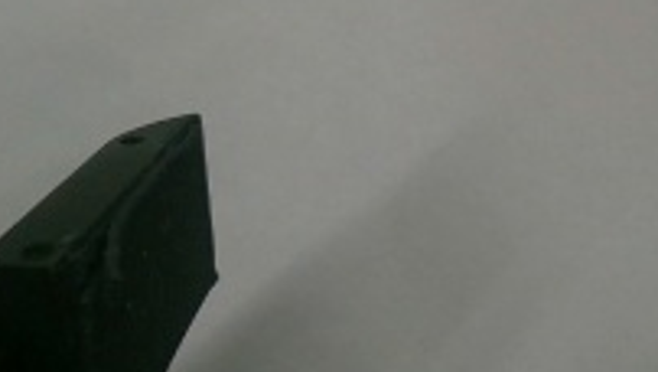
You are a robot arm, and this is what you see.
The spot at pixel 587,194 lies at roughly 16.5 cm from the camera.
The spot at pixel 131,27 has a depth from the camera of 16.6 cm.
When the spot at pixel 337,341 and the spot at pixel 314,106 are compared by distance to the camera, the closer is the spot at pixel 337,341.
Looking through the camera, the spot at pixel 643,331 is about 15.0 cm away.
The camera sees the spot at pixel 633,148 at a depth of 17.4 cm.
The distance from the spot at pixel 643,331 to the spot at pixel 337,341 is 6.8 cm.
